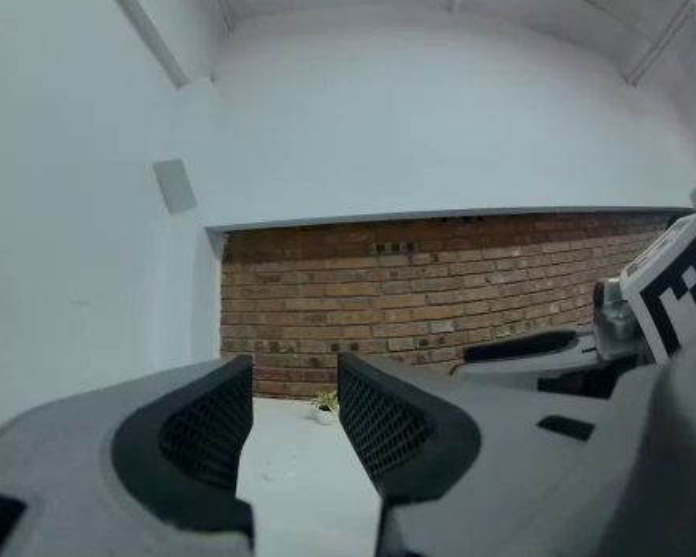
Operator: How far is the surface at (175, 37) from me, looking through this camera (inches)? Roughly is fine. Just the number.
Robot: 22
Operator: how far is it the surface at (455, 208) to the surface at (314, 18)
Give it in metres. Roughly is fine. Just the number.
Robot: 1.61
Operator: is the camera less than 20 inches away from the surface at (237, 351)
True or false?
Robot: false
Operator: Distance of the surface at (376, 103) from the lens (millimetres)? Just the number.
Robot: 977
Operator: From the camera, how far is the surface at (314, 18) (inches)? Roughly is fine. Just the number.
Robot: 42
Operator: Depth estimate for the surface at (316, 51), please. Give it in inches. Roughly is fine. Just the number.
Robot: 40
